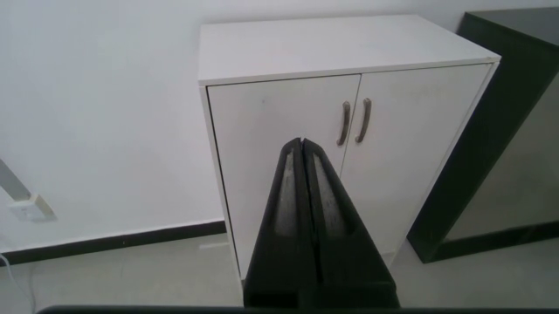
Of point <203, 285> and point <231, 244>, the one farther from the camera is point <203, 285>.
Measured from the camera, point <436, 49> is 21.3 in away.
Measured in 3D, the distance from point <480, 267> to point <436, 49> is 40.0 in.
